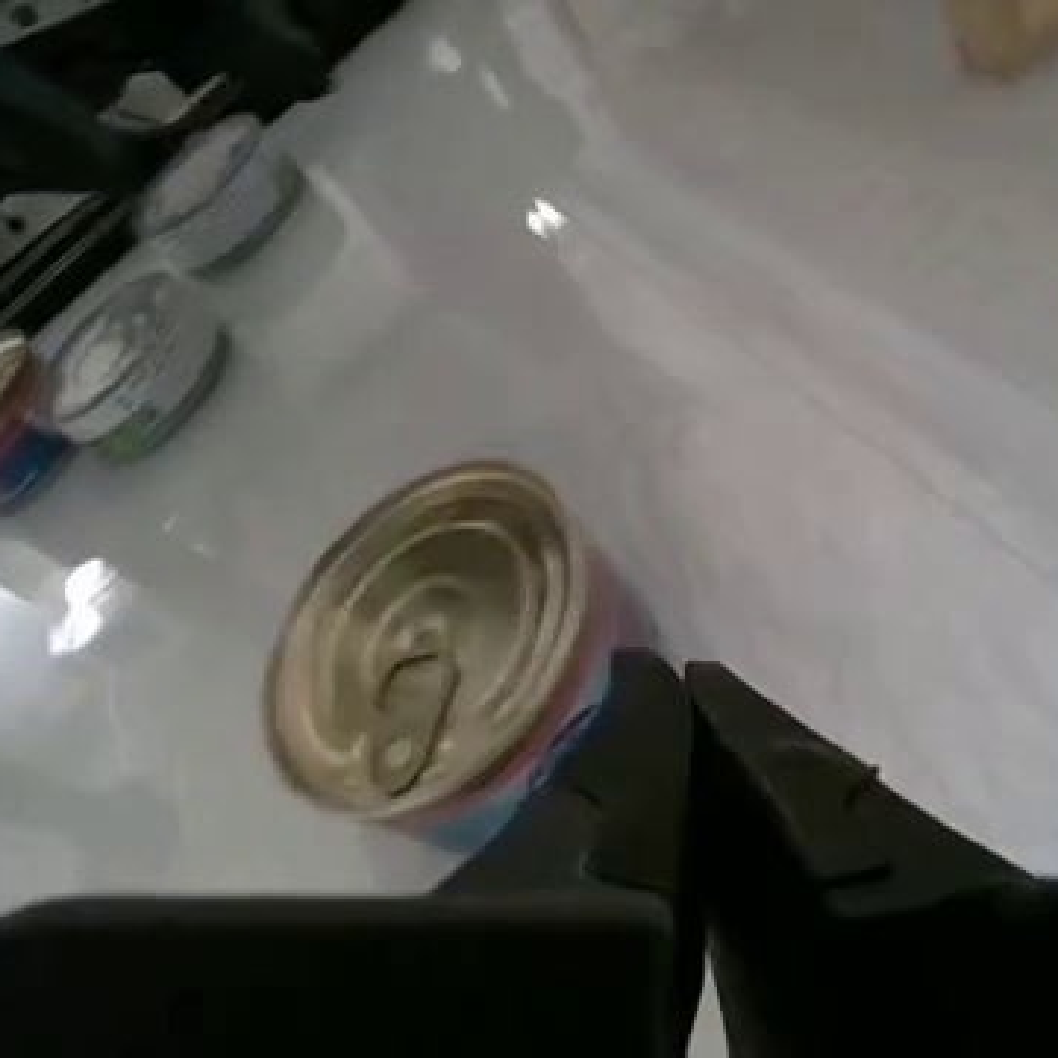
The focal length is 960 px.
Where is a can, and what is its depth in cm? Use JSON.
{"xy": [145, 351], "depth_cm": 40.7}
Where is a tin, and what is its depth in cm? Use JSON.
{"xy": [439, 677], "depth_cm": 20.3}
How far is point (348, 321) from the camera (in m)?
0.401
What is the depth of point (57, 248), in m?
0.614
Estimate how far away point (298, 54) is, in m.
0.249
